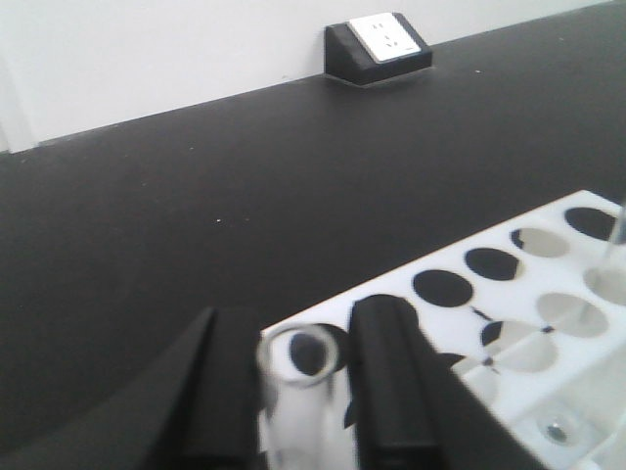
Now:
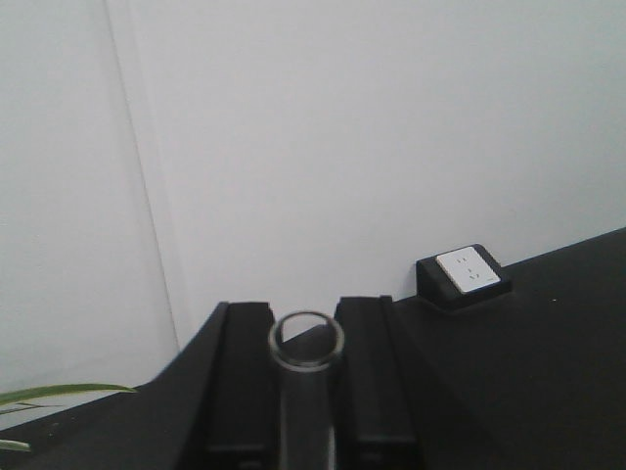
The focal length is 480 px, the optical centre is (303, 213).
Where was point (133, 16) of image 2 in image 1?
out of view
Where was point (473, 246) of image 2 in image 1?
[392, 13]
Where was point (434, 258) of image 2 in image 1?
[346, 23]
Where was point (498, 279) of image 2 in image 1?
[418, 49]
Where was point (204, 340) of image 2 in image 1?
on the gripper
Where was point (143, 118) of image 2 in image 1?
out of view
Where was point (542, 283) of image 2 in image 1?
[464, 58]
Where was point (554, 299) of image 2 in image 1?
[477, 70]
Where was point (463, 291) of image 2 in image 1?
[378, 60]
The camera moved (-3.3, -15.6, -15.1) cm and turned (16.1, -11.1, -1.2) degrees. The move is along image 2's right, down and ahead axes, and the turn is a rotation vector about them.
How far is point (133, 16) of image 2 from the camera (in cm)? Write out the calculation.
In image 1: out of view, so can't triangulate
Depth: about 61.9 cm
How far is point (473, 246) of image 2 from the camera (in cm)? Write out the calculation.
In image 1: (392, 13)
Lens distortion: small
Without the rotation = (392, 13) rotated by (-16.1, 11.1, 1.2) degrees = (486, 155)
Shift in y = 155 - 246 = -91 px
Pixels from centre = 155 - 213 = -58 px
Depth = (focal length * move down - pixels from centre * move ahead) / shift = (480 * (-15.6) - (-58) * (-15.1)) / (-91) = (-7488 - 875.8) / (-91) = -8363.8 / (-91) = 91.9 cm
